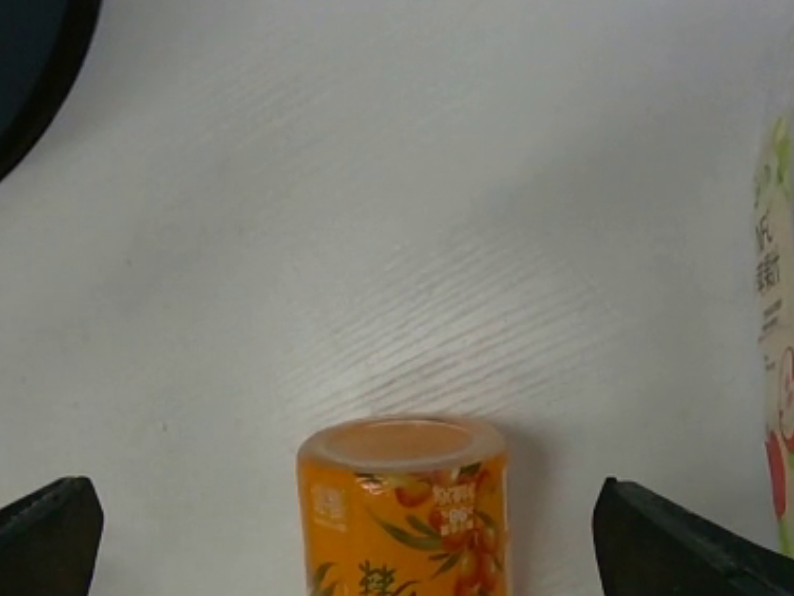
**Question:** Is the yellowish label at (x=784, y=332) within a radius of 0.081 metres around the gripper fingertips?
**Answer:** no

